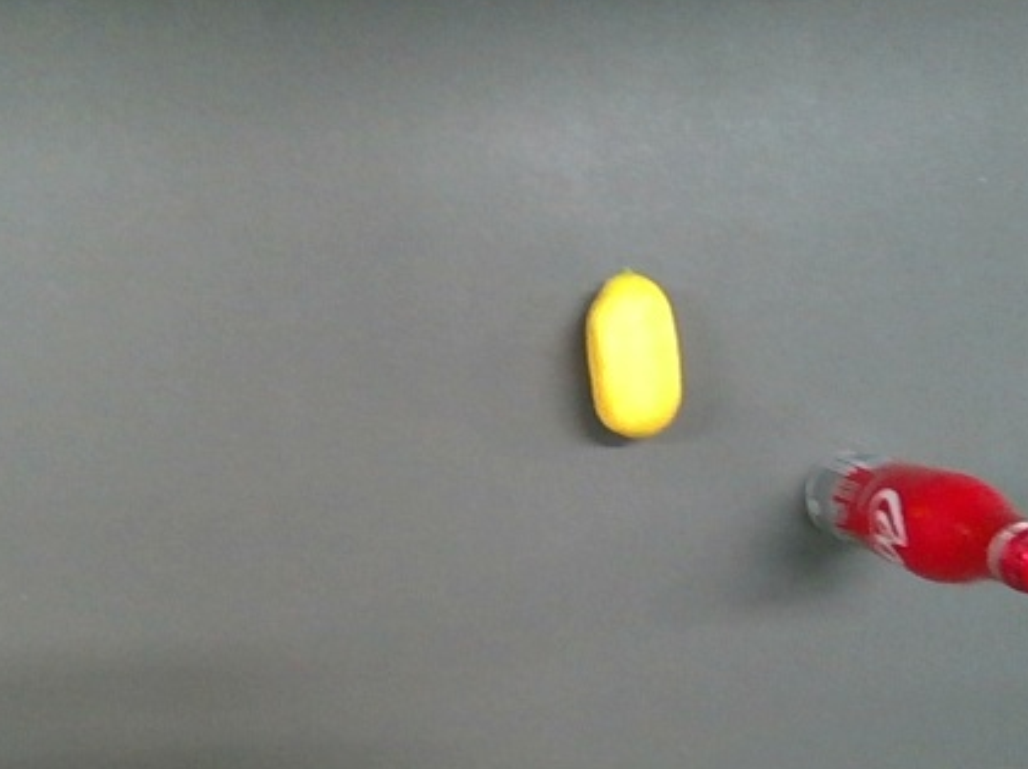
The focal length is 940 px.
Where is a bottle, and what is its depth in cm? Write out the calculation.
Location: (933, 521)
Edges: (937, 578), (963, 474)
Size in the image = √((963 - 937)² + (578 - 474)²) = 107 px
Actual size ≈ 4.9 cm
Distance from the camera = focal length · actual size / size in the image = 940 · 4.9 / 107 = 43.0 cm
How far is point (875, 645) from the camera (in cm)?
55.3
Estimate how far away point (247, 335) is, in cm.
52.5
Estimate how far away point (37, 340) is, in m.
0.526
